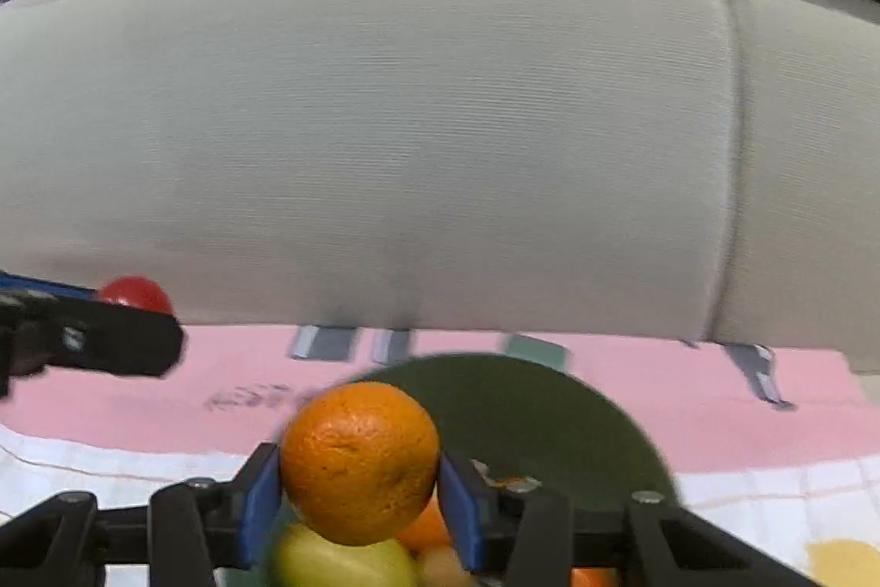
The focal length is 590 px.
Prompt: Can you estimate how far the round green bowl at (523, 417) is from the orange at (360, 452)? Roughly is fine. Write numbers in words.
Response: eighteen centimetres

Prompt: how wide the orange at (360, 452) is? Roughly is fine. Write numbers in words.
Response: four centimetres

